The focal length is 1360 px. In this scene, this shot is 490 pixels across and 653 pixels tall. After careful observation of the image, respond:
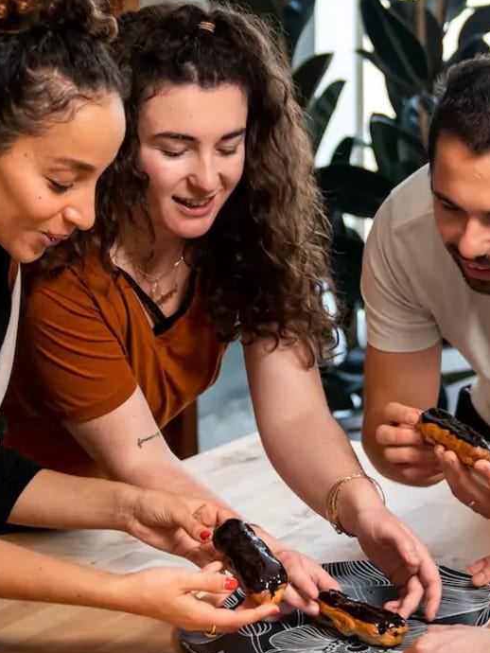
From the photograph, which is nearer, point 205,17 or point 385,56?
point 205,17

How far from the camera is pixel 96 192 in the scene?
2.06 metres

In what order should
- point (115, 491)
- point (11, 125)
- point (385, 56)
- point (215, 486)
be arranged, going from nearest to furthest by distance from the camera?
point (11, 125) → point (115, 491) → point (215, 486) → point (385, 56)

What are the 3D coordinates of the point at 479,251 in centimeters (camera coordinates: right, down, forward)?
(35, -11, 200)

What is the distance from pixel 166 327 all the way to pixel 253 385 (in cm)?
18

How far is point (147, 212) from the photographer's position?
2.12 meters

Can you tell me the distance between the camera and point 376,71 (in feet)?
17.5

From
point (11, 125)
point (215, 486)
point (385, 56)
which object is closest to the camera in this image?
point (11, 125)

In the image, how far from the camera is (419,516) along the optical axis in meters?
2.22

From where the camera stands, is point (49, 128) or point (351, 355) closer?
point (49, 128)

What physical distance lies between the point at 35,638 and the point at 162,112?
79cm

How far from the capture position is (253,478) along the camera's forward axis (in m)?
2.41

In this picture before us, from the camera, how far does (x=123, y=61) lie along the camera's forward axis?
6.74 feet

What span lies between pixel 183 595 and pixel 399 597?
36 centimetres

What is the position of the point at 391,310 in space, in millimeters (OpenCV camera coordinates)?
(255, -27, 2362)

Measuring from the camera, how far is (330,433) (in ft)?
7.30

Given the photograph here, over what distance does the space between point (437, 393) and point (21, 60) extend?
1085 mm

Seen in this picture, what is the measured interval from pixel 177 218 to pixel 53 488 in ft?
1.48

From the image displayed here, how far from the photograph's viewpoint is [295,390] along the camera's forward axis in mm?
2258

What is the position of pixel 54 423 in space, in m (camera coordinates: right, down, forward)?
(-0.32, 0.16, 2.30)

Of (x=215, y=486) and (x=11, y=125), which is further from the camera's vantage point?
(x=215, y=486)

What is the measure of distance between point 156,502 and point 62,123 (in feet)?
1.84

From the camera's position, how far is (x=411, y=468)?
209 centimetres
